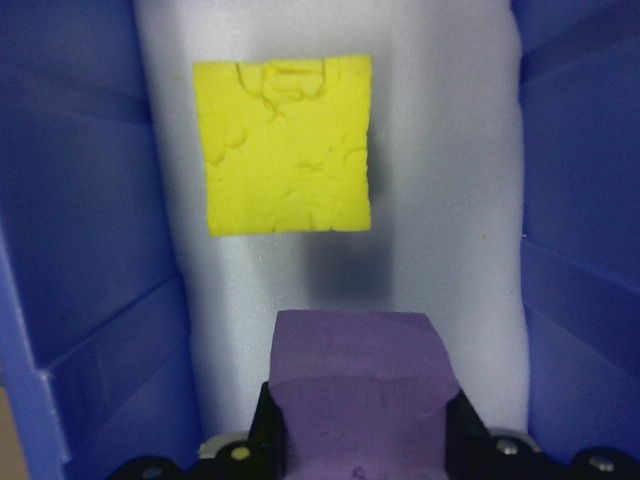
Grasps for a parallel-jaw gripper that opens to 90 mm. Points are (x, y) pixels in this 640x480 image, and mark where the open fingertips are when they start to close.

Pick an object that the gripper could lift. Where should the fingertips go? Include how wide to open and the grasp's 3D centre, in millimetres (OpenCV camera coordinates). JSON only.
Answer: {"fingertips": [[193, 153], [391, 146]], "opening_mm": 80, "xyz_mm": [-13, -36, 186]}

